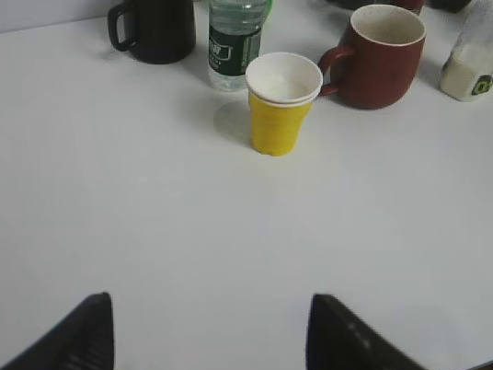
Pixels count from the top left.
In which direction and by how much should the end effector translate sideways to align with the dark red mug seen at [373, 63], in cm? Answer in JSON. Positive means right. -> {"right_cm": 17.5}
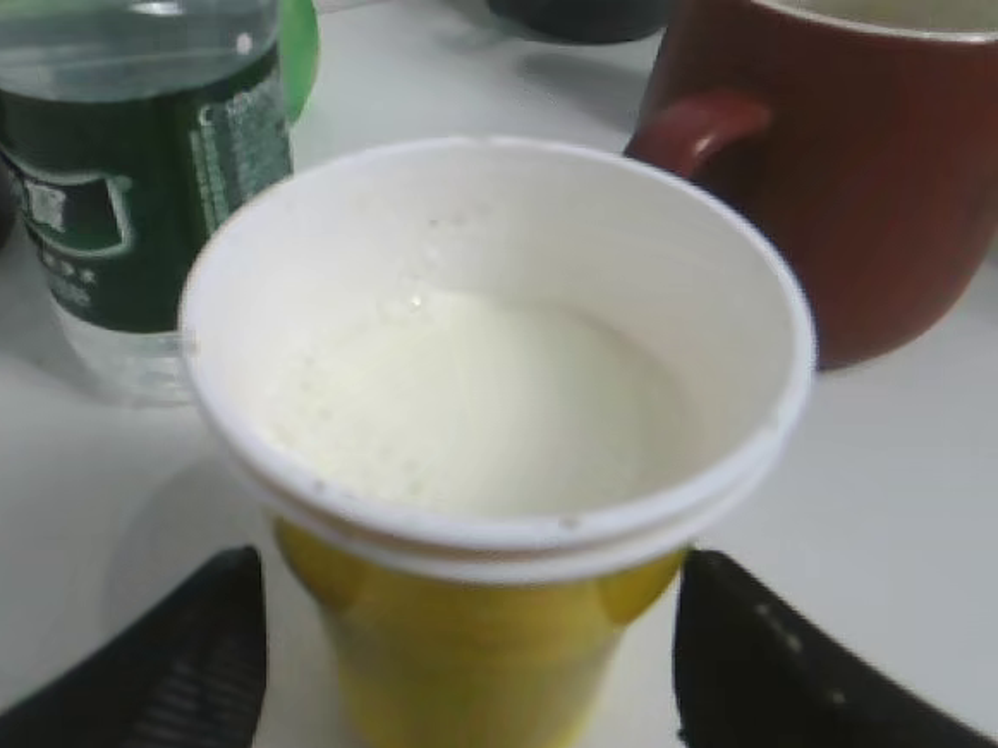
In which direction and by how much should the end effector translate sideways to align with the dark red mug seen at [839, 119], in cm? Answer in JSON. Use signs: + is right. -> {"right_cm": 7.4}
